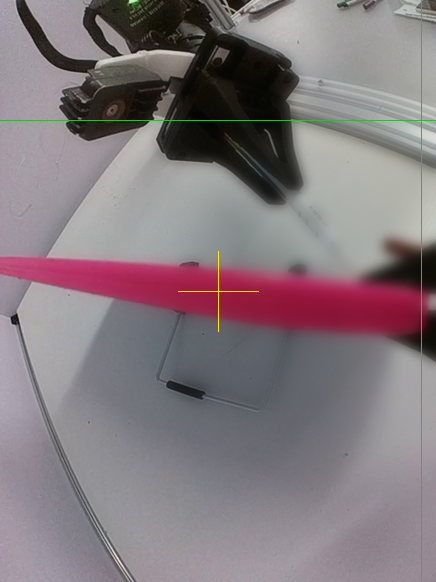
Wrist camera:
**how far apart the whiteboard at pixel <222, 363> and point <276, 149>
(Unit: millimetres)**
263 mm

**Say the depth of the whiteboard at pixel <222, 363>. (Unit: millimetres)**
372 mm

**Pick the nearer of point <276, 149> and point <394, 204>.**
Point <276, 149>

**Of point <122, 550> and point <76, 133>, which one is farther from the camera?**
Point <122, 550>

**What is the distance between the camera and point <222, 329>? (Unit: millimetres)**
386 mm

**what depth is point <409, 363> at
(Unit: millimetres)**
260 mm

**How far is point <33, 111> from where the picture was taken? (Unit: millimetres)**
537 mm

